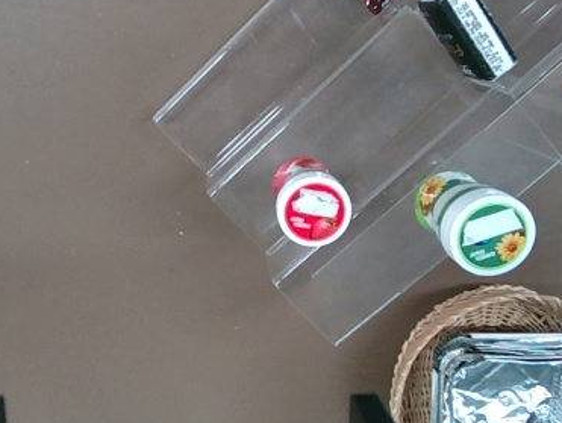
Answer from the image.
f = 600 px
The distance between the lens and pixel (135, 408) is 0.674 metres.
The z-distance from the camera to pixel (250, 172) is 0.582 metres.
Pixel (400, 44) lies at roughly 0.579 metres from the camera.
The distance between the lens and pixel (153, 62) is 0.563 metres.
